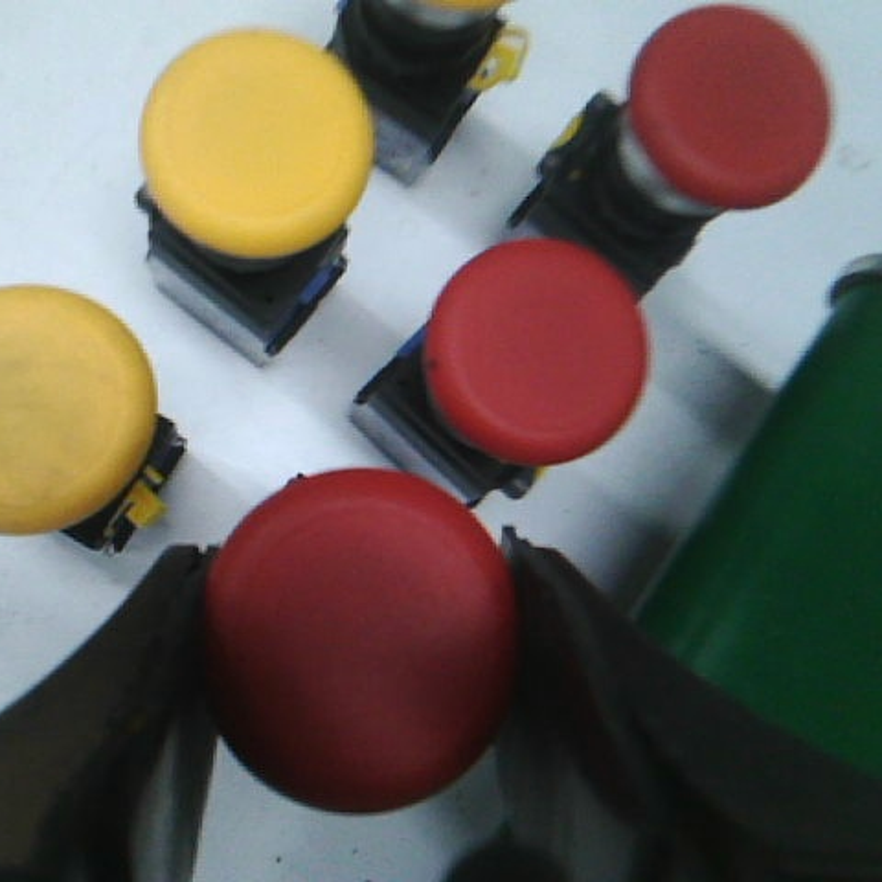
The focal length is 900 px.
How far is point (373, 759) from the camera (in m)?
0.103
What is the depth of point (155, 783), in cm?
8.4
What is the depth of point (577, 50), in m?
0.246
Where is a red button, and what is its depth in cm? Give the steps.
Pixel: (362, 601)
Opposite edges: (361, 471), (361, 811)
Span in pixels = 811 - 471 = 340 px
Physical span ≈ 3.9 cm
Depth = focal length × physical span / span in pixels = 900 × 3.9 / 340 = 10.3 cm
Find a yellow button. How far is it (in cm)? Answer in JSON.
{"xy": [24, 403], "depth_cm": 13.5}
